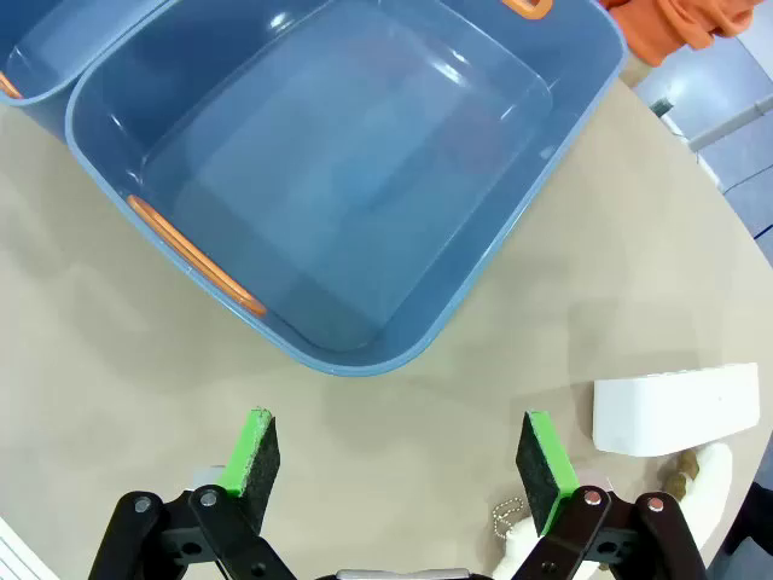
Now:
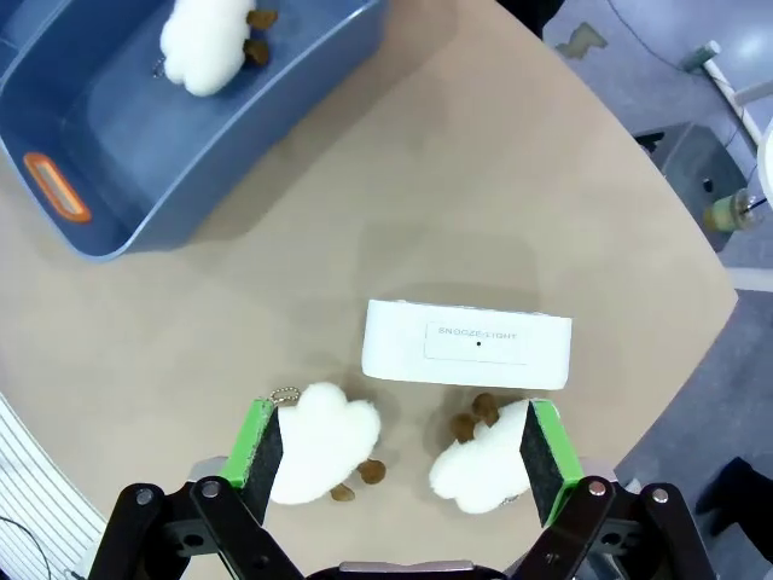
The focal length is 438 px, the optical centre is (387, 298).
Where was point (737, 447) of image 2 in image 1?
hidden
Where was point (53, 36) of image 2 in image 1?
[168, 23]
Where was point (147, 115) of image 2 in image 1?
[294, 161]
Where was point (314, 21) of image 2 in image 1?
[486, 67]
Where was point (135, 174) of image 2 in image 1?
[289, 242]
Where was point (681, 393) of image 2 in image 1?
hidden
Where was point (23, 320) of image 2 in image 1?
[92, 462]
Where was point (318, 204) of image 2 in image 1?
[531, 275]
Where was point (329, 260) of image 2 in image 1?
[550, 336]
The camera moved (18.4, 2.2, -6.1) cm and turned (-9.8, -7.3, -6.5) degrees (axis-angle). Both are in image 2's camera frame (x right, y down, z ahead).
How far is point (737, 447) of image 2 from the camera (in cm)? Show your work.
Same point in image 1: hidden, so can't triangulate
Estimated depth: about 126.8 cm
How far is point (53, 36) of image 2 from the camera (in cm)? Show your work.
Same point in image 1: (168, 23)
Lens distortion: too large to triangulate
Estimated depth: about 21.9 cm
